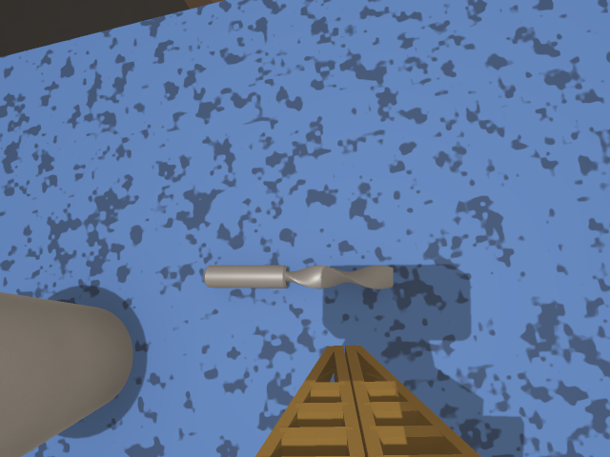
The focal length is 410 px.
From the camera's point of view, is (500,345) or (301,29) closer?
(500,345)

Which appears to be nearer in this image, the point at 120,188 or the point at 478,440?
the point at 478,440

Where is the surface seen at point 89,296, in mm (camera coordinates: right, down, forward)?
(-111, 35, 212)

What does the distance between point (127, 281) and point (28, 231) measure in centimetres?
6.7

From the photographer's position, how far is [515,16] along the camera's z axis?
0.651 ft

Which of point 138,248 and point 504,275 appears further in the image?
point 138,248

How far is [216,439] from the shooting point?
19.0cm

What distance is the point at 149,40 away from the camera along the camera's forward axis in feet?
0.76

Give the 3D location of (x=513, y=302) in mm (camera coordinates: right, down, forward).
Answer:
(90, 32, 178)

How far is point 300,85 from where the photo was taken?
0.694ft

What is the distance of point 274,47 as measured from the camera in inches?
8.57

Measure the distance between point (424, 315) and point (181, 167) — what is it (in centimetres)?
14.1

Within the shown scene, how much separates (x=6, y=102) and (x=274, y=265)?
0.620 feet

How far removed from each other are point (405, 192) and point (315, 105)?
6.4 centimetres

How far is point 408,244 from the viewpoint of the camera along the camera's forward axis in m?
0.19

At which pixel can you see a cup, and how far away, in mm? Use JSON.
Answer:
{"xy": [55, 367], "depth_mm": 146}

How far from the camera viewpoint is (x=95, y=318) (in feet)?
0.61

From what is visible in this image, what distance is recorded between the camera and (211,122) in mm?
217
